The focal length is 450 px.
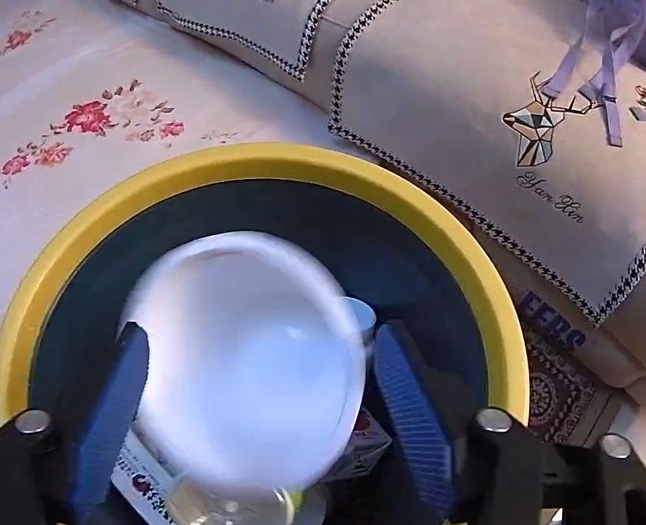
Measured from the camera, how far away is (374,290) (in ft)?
0.834

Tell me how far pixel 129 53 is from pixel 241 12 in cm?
44.8

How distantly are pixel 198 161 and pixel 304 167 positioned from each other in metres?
0.055

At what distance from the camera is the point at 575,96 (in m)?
0.557

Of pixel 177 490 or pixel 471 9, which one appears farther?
pixel 471 9

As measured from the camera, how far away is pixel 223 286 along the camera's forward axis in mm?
142

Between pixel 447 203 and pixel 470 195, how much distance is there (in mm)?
71

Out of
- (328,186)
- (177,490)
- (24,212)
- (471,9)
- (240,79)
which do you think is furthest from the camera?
(240,79)

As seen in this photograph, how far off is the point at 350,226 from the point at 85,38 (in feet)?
4.436

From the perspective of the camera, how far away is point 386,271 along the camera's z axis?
23.9 cm

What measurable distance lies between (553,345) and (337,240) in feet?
2.482

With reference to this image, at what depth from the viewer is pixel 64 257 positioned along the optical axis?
0.632 ft

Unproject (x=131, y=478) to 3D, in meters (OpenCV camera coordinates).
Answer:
(-0.083, 0.101, 0.175)

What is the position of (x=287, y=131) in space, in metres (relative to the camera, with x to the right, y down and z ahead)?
(-0.068, -0.265, 0.887)

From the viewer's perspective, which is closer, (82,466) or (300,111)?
(82,466)

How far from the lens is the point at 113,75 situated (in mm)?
1017

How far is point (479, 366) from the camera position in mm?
185

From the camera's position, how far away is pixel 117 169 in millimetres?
841

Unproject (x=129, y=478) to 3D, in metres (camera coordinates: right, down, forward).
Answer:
(-0.084, 0.102, 0.175)

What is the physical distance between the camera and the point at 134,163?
84.9 centimetres

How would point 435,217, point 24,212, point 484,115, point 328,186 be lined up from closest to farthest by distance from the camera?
1. point 435,217
2. point 328,186
3. point 484,115
4. point 24,212

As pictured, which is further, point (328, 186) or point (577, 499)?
point (328, 186)

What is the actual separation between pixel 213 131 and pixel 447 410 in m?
0.901
